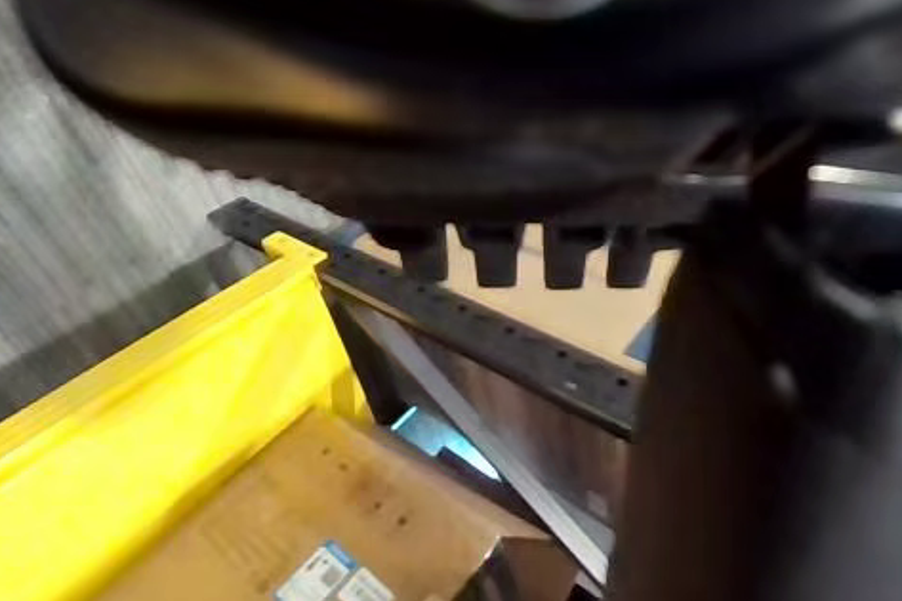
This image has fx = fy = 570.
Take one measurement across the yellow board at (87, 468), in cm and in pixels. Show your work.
Real span ≈ 15.7 cm
Opposite edges: (38, 402), (144, 545)
Span in pixels = sqrt((144 - 38)^2 + (545 - 402)^2) = 178 px
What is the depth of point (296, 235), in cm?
57.4
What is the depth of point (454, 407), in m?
0.581
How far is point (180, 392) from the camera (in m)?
0.485
